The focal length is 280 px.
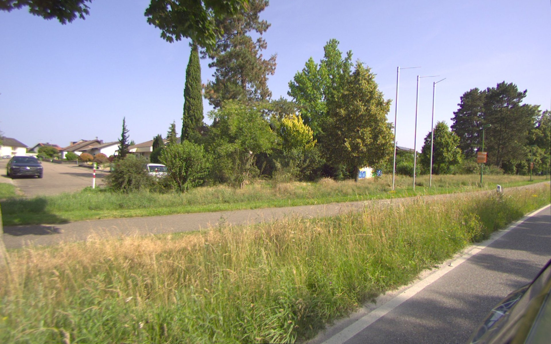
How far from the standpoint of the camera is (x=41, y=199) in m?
7.67

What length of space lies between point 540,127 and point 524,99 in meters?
20.3

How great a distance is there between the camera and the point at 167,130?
28.8 m

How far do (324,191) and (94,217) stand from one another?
9.62 m

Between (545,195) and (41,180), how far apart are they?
28692mm

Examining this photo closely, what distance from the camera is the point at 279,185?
12.5 metres

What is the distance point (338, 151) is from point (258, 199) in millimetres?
11395

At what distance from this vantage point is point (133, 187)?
10.9 metres

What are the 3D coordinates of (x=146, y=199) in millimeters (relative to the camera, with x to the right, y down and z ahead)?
(-3995, 954, 9090)

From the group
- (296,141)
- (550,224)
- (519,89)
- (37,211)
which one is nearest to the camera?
(37,211)

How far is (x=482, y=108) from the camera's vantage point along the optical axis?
59.2m

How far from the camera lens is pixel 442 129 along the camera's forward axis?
3971cm

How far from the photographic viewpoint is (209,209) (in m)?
8.44

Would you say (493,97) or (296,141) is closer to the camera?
(296,141)

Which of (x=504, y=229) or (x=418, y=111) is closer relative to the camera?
(x=504, y=229)

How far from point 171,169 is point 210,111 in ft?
11.2

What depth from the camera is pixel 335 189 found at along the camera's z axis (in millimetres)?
14233

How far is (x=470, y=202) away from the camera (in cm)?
867

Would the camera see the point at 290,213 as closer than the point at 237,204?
Yes

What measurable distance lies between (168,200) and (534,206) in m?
14.0

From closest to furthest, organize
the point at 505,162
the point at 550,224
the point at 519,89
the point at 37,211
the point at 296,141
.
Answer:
1. the point at 37,211
2. the point at 550,224
3. the point at 296,141
4. the point at 519,89
5. the point at 505,162

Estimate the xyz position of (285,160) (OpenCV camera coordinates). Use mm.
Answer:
(959, -586, 20356)

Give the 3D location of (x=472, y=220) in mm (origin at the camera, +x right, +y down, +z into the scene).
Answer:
(4407, 1108, 6268)
